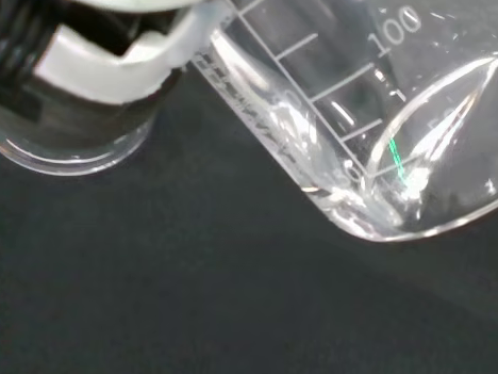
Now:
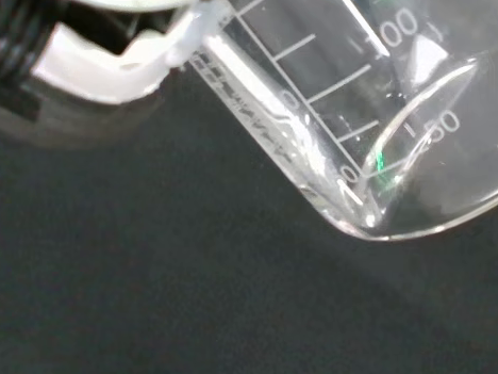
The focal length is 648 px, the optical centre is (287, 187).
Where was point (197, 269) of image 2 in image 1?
[249, 299]
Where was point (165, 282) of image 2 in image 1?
[217, 315]
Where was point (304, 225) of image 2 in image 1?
[357, 247]
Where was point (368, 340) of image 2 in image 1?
[441, 363]
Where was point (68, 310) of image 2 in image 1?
[121, 349]
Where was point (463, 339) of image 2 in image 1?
out of view
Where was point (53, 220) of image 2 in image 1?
[102, 260]
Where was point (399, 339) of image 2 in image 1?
[476, 360]
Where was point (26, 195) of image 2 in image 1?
[74, 238]
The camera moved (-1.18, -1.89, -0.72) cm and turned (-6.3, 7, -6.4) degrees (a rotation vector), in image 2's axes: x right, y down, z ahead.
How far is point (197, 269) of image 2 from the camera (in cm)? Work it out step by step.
In image 1: (249, 299)
Lens distortion: small
With the camera's turn undone = (249, 299) rotated by (6.3, -7, 6.4) degrees = (161, 219)
Parallax in y = 219 - 269 = -50 px
Pixels from centre = 219 - 187 = 32 px
Depth = (focal length * move down - pixels from centre * move ahead) / parallax = (648 * (-1.89) - 32 * (-0.72)) / (-50) = (-1224.72 - (-23.04)) / (-50) = -1201.68 / (-50) = 24.0 cm
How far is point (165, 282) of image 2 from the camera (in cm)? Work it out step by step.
In image 1: (217, 315)
Lens distortion: small
With the camera's turn undone = (217, 315) rotated by (6.3, -7, 6.4) degrees = (127, 231)
Parallax in y = 231 - 282 = -51 px
Pixels from centre = 231 - 187 = 44 px
Depth = (focal length * move down - pixels from centre * move ahead) / parallax = (648 * (-1.89) - 44 * (-0.72)) / (-51) = (-1224.72 - (-31.68)) / (-51) = -1193.04 / (-51) = 23.4 cm
